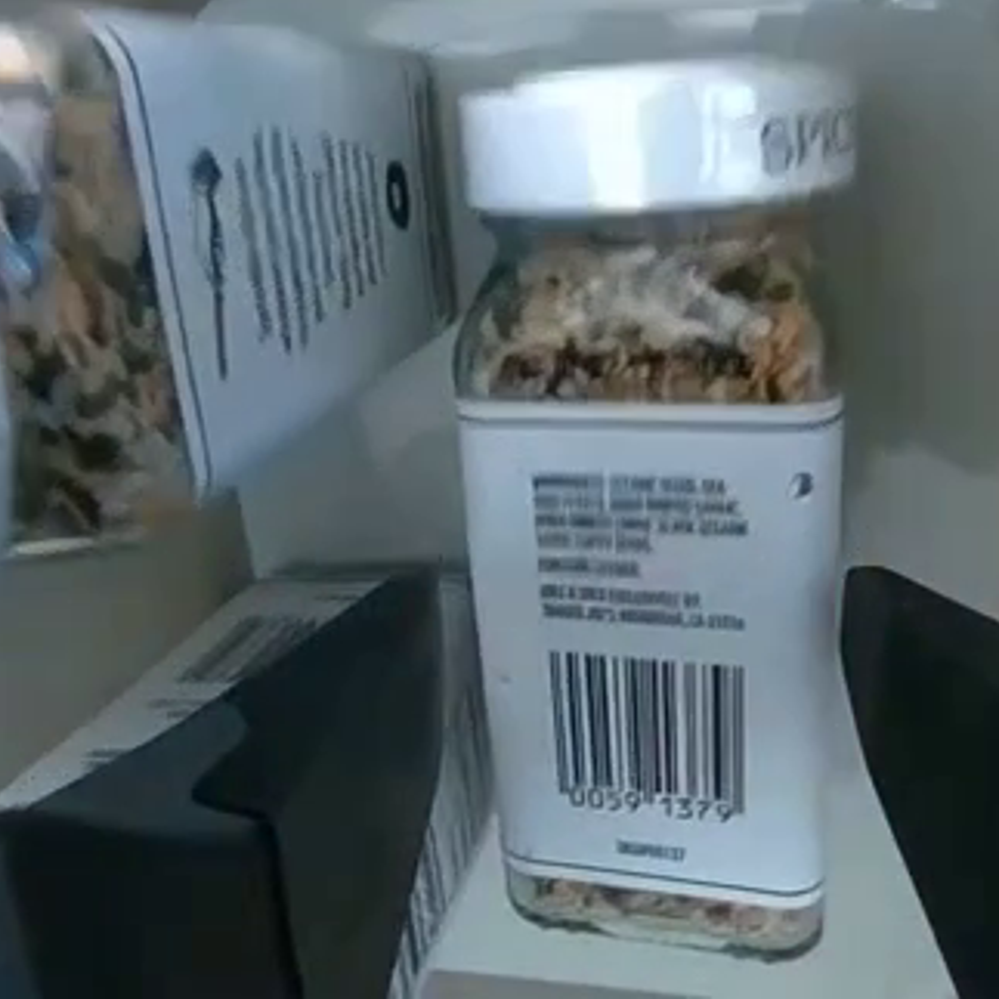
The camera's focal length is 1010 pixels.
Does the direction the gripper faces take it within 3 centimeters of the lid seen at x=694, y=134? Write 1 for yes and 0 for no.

0

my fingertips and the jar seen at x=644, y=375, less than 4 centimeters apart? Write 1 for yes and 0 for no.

1

